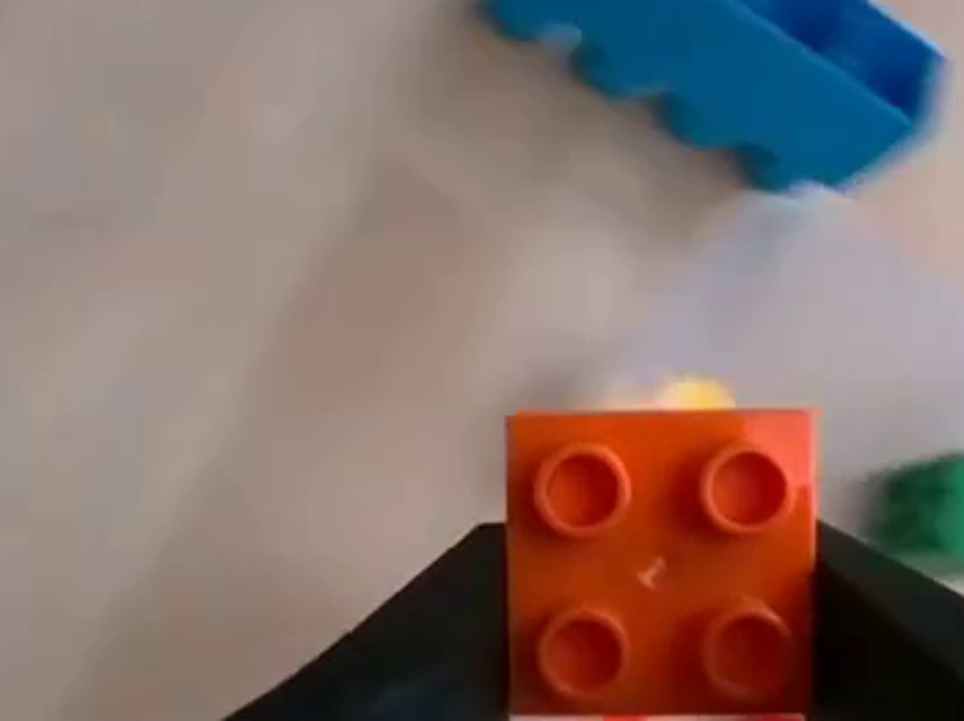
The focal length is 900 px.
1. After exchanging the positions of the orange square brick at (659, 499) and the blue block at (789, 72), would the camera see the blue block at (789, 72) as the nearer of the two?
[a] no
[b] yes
b
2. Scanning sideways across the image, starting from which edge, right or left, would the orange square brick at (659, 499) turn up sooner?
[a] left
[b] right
b
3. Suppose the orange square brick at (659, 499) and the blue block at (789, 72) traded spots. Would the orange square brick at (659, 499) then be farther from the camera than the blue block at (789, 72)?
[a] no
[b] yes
b
